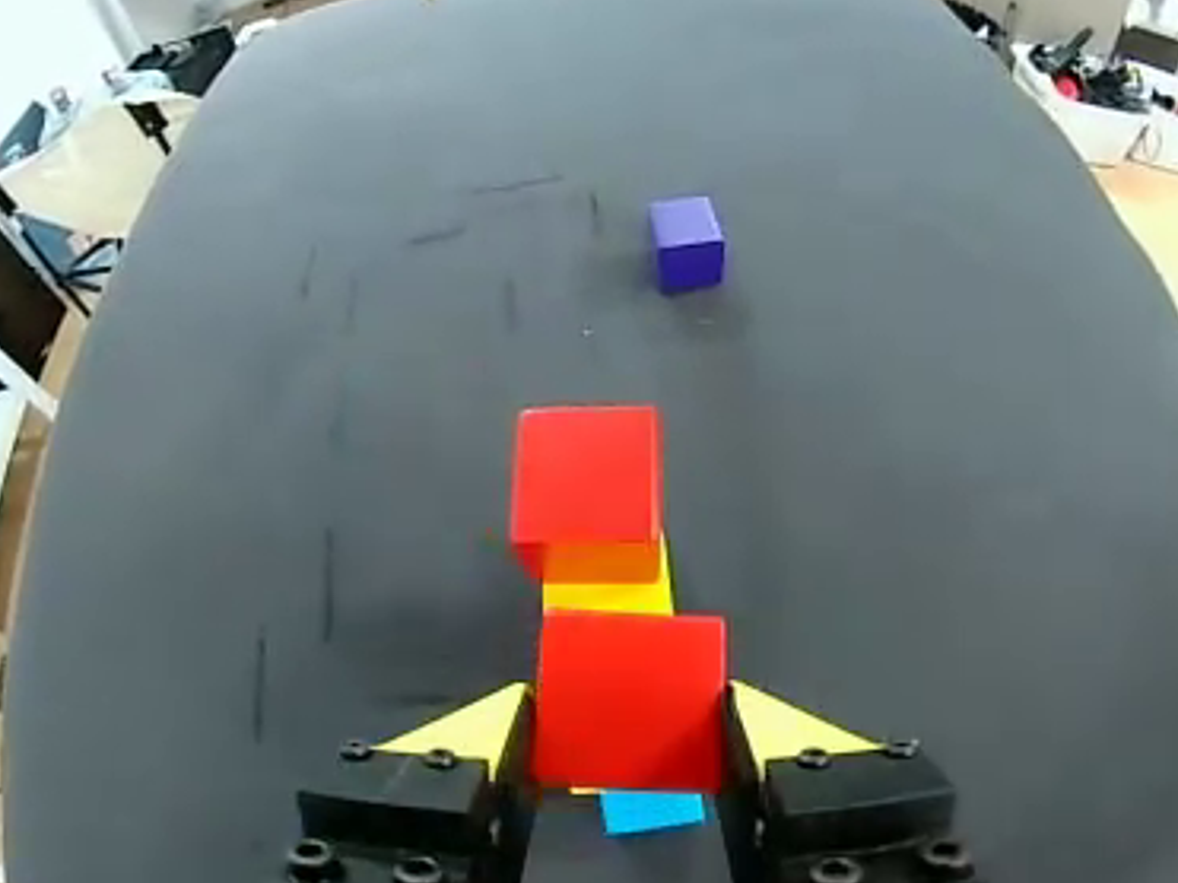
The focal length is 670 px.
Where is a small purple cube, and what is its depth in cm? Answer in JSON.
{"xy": [690, 242], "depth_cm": 28.5}
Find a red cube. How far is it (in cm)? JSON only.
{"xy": [633, 687], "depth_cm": 10.0}
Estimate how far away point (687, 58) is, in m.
0.416
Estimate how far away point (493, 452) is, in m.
0.276
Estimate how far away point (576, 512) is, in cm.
13.2
